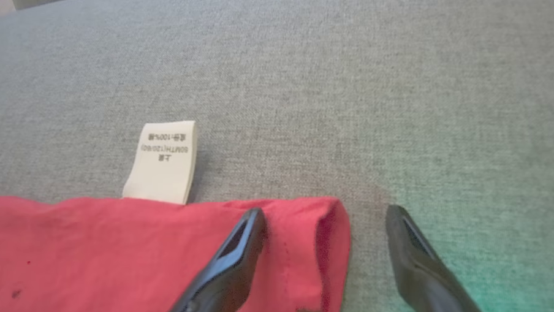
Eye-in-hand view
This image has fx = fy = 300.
Q: Next, the distance between the surface at (230, 162) and the red hem at (116, 205).
A: roughly 4.6 centimeters
Q: Depth reading at the surface at (217, 168)?
A: roughly 12.4 centimeters
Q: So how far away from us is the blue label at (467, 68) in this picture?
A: not in view
Q: How far away does the surface at (152, 152) sit from the point where this was shot?
A: roughly 12.8 centimeters
